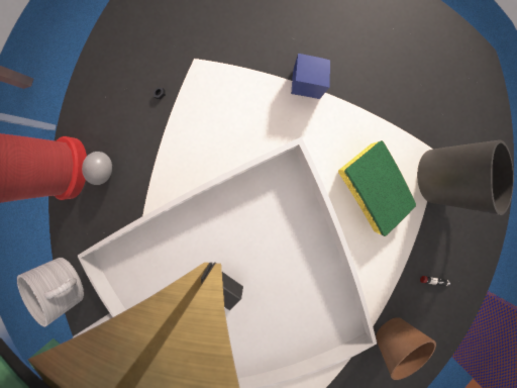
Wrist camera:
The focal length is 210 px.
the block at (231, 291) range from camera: 0.190 m
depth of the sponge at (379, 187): 0.185 m
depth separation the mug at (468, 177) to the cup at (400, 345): 0.046 m
